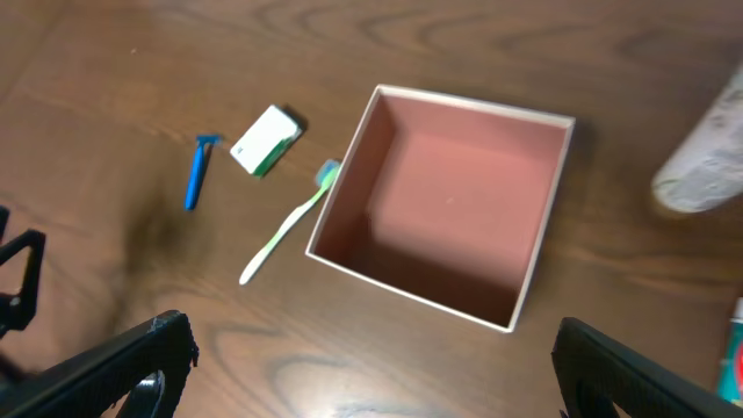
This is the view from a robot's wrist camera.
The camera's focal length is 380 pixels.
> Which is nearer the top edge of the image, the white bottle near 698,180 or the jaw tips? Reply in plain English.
The white bottle near 698,180 is nearer the top of the image than the jaw tips.
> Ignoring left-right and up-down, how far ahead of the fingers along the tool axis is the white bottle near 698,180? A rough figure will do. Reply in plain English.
Something like 203 mm.
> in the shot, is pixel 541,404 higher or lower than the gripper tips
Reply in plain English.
In the shot, pixel 541,404 appears lower than the gripper tips.
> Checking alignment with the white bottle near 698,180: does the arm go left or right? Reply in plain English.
Right, I think.
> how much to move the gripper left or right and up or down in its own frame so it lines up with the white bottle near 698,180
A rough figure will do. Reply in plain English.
Move 255 mm to the right and 30 mm down.
